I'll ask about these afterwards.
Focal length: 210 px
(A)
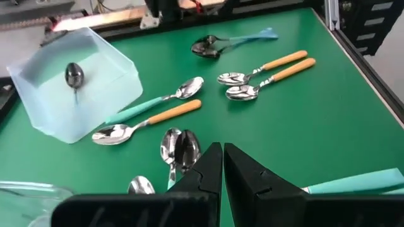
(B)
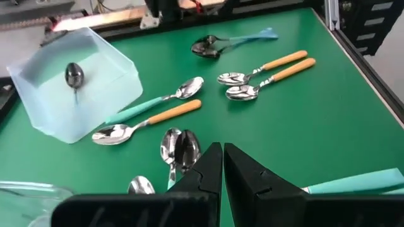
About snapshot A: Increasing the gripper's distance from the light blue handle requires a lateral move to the right.
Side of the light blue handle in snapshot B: left.
